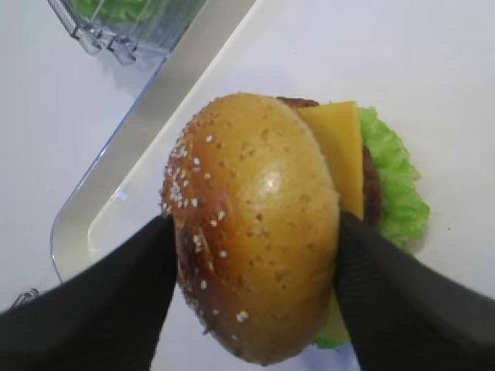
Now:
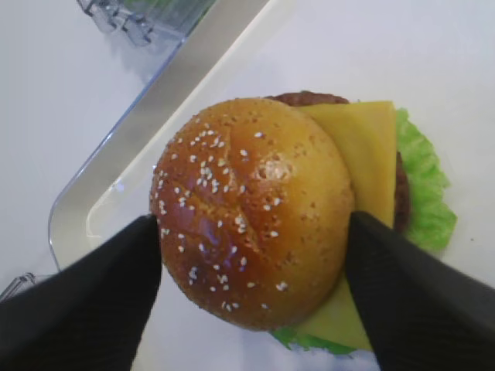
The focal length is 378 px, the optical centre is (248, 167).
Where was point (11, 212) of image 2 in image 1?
[17, 231]
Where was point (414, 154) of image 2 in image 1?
[386, 150]
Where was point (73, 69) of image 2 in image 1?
[69, 89]
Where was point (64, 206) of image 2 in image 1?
[65, 221]
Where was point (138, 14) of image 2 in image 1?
[122, 34]
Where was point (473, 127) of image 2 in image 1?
[442, 121]
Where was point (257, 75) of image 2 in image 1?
[240, 84]
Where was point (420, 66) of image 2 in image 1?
[389, 66]
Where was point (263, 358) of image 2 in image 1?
hidden
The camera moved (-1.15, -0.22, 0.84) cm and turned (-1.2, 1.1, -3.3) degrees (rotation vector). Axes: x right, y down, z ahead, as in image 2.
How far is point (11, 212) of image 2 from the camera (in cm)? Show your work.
Match in image 1: (17, 231)
Lens distortion: small
With the camera's turn undone = (17, 231) rotated by (1.2, -1.1, 3.3) degrees = (5, 210)
Disparity in x = 5 - 11 = -6 px, too small to triangulate
Estimated depth ≈ 36.2 cm
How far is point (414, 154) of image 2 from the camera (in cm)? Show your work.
Match in image 1: (386, 150)
Lens distortion: small
With the camera's turn undone = (386, 150) rotated by (1.2, -1.1, 3.3) degrees = (379, 150)
Disparity in x = 379 - 414 = -35 px
Pixels from centre = 379 - 248 = 131 px
Depth = (focal length · move right - pixels from centre · move ahead) / disparity = (378 · (-1.15) - 131 · 0.84) / (-35) = (-434.7 - 110.04) / (-35) = -544.74 / (-35) = 15.6 cm
